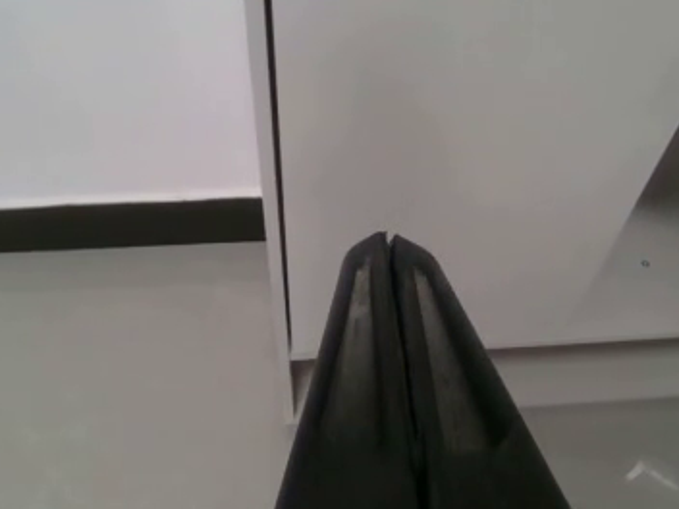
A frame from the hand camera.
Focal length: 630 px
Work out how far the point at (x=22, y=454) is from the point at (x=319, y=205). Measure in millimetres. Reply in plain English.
Between the point at (x=22, y=454) and the point at (x=319, y=205), the distance is 379 millimetres.
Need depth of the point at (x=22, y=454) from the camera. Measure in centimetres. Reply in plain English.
The point at (x=22, y=454) appears at a camera distance of 53.5 centimetres.
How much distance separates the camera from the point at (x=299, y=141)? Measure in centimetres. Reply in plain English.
The point at (x=299, y=141) is at a depth of 31.8 centimetres.
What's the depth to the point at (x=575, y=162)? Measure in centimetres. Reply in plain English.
The point at (x=575, y=162) lies at roughly 34.9 centimetres from the camera.
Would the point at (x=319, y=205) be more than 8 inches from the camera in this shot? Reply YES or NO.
YES
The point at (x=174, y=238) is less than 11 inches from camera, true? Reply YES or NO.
NO
